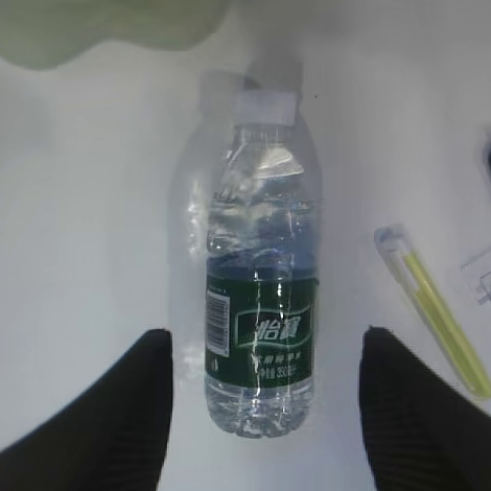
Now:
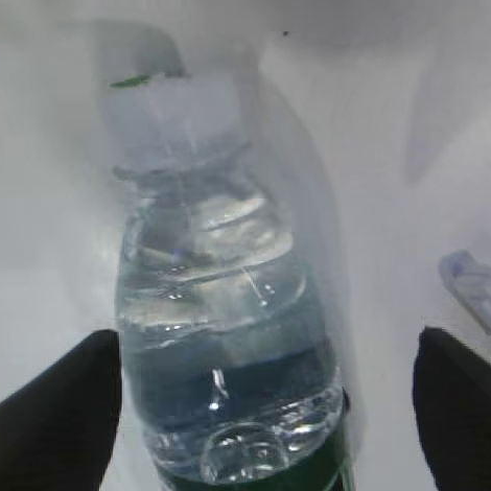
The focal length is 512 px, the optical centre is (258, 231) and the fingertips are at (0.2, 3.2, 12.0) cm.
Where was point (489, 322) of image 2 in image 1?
[398, 265]
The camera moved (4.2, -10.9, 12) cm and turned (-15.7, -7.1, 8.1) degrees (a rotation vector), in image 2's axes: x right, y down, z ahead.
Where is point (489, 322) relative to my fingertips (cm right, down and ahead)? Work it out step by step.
Same point in image 1: (398, 265)
Lens distortion: small
Without the rotation = (398, 265) rotated by (15.7, 7.1, -8.1) degrees = (467, 95)
Disparity in y = 95 - 322 = -227 px
Pixels from centre = 95 - 231 = -136 px
Depth = (focal length * move down - pixels from centre * move ahead) / disparity = (512 * (-10.9) - (-136) * 12) / (-227) = (-5580.8 - (-1632)) / (-227) = -3948.8 / (-227) = 17.4 cm
Right of the camera = (x - centre x) * depth / focal length = (489 - 258) * 17.4 / 512 = 7.9 cm
Down from the camera = (y - centre y) * depth / focal length = (322 - 231) * 17.4 / 512 = 3.1 cm
Offset = (right, down, depth) - fingertips = (7.9, 3.1, 17.4) - (0.2, 3.2, 12.0) = (7.7, -0.1, 5.4) cm
Is that point where the fingertips would close? no
